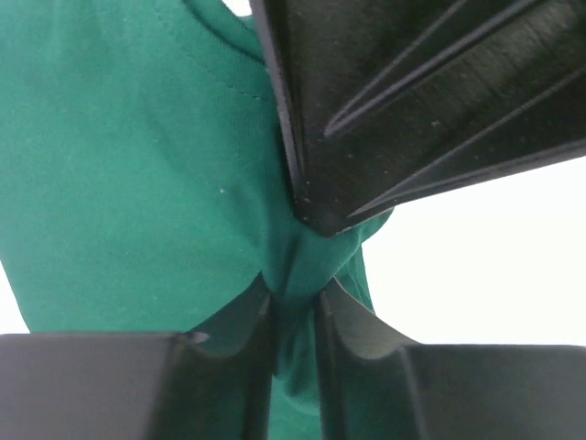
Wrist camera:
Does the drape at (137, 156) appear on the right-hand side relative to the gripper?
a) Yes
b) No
b) No

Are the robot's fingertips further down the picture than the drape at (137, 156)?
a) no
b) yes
b) yes

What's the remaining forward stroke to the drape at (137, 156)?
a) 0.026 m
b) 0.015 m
a) 0.026 m

